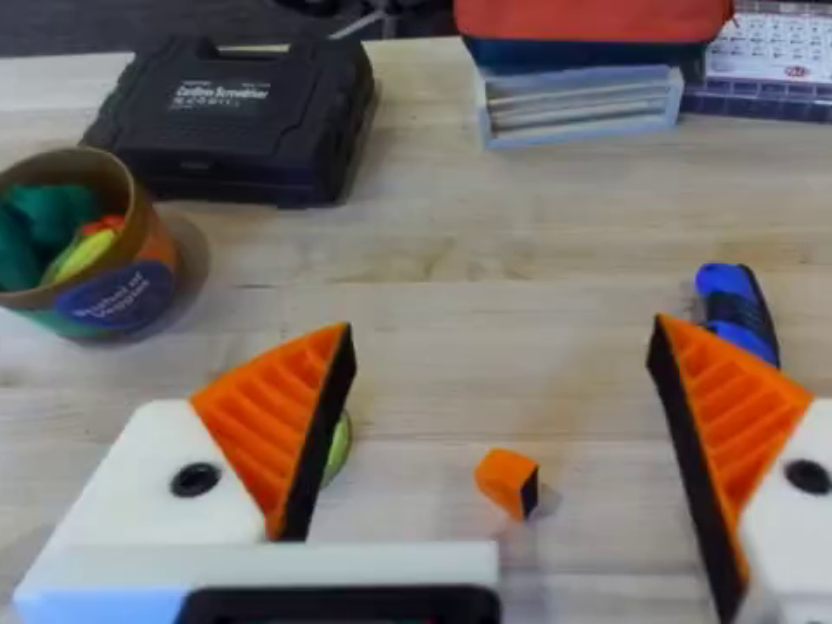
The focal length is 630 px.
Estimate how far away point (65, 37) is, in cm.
225.7
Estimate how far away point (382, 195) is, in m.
0.583
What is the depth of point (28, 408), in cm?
49.9
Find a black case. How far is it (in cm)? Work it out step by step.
Location: (240, 108)
Opposite edges: (94, 120), (368, 123)
Span in the image = √((368 - 94)² + (123 - 120)²) = 274 px
Actual span ≈ 24.1 cm
Distance from the camera = focal length × actual span / span in the image = 630 × 24.1 / 274 = 55.4 cm
